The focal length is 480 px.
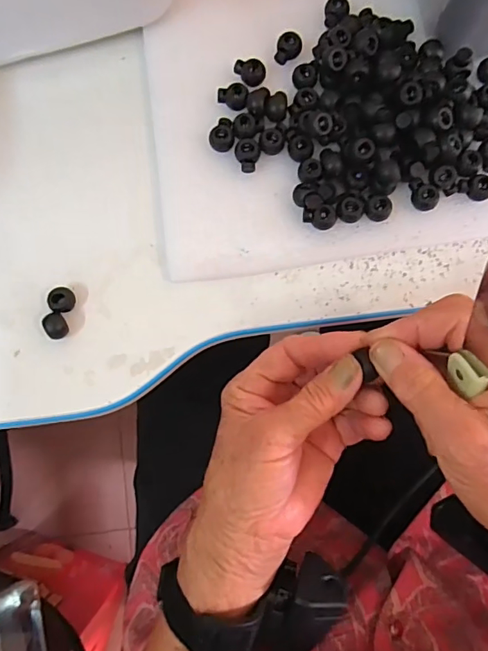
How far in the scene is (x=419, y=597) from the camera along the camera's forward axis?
1.015 ft

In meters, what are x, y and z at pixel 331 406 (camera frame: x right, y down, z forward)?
(0.046, 0.042, 0.251)

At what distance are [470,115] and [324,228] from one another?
123 mm

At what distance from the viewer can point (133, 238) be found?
338 millimetres

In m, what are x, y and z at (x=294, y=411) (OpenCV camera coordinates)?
(0.026, 0.045, 0.249)

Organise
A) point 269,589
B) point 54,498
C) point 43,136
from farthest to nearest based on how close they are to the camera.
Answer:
point 54,498 > point 43,136 > point 269,589

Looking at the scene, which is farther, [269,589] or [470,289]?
[470,289]

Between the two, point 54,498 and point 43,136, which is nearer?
point 43,136

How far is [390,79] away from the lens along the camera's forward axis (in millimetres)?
318

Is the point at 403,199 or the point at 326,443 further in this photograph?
the point at 403,199

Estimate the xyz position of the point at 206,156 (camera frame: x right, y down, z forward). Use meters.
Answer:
(-0.026, -0.119, 0.335)

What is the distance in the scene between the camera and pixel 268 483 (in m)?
0.247

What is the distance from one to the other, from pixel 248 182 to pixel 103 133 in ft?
0.394

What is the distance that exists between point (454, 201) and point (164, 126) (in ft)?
0.693

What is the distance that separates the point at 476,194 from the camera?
0.323 m

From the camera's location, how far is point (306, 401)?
0.250 m

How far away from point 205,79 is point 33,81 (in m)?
0.137

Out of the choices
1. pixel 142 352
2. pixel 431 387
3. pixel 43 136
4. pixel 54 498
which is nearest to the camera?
pixel 431 387

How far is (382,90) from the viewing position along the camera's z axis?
1.069ft

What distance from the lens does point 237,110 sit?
0.336 meters

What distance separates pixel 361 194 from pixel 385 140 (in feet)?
0.124

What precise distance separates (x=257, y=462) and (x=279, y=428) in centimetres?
2.1

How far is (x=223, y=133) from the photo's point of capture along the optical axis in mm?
328
